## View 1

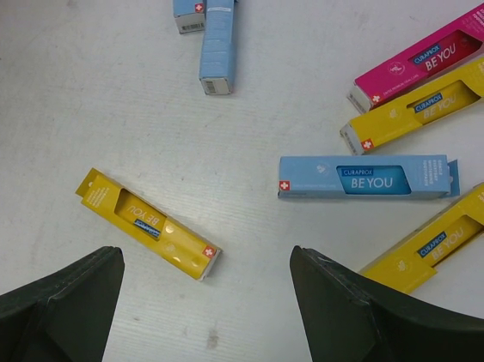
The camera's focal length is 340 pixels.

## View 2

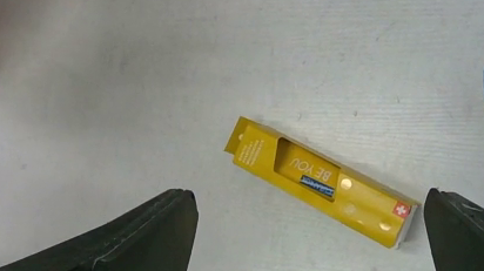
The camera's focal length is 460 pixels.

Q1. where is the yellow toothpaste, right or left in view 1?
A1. right

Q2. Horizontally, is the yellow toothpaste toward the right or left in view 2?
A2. right

